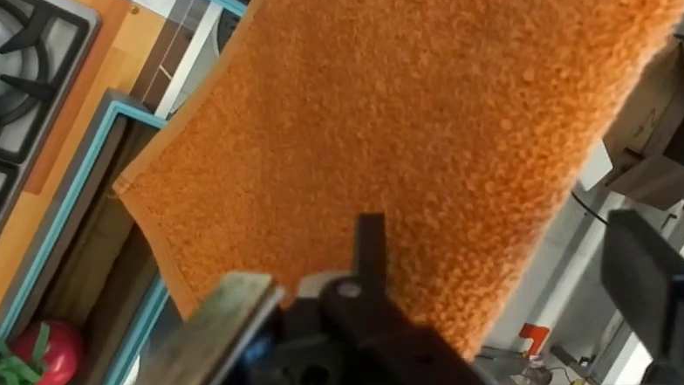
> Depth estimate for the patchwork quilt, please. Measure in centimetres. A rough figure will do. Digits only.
Not in the image.
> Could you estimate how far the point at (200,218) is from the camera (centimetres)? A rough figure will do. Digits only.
27
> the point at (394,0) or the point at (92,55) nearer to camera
point at (394,0)
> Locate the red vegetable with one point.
(52,358)
